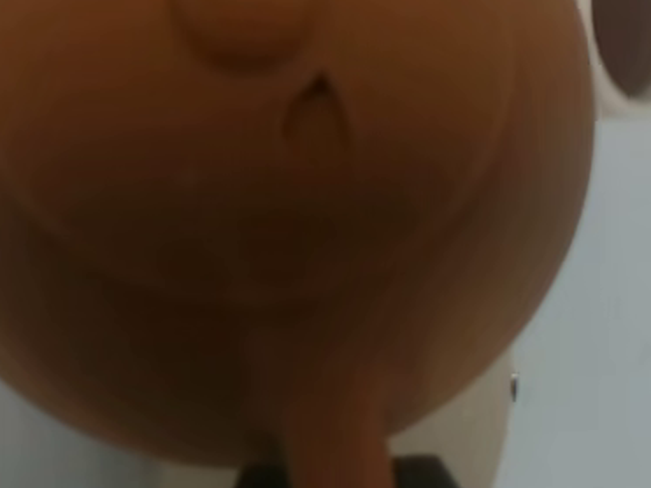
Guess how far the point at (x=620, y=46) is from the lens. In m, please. 0.26 m or so.
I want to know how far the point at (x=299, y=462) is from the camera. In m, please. Depth: 0.11 m.
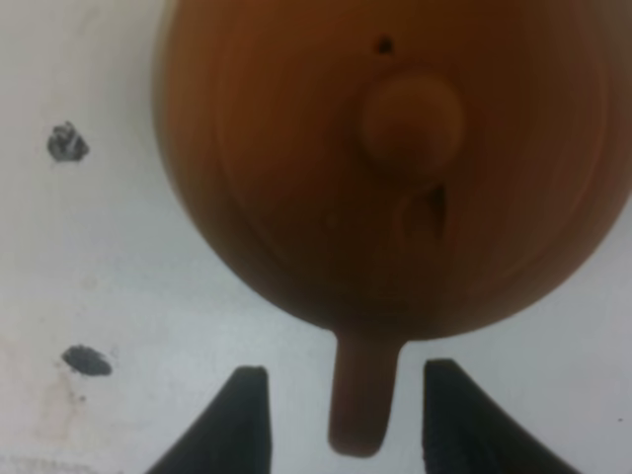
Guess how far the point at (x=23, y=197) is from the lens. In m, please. 0.16 m or so.
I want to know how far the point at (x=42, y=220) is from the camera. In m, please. Depth: 0.16 m.
